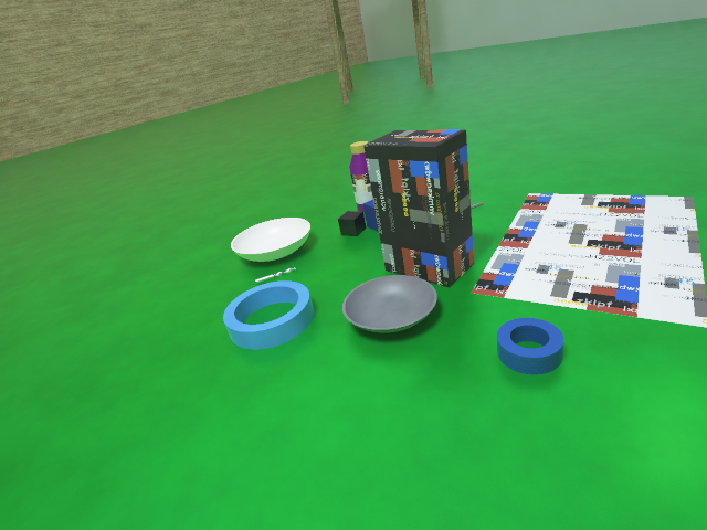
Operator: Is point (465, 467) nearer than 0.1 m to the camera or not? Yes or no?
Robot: no
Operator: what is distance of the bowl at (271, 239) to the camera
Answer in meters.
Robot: 0.708 m
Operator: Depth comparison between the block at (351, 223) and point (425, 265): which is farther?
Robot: the block at (351, 223)
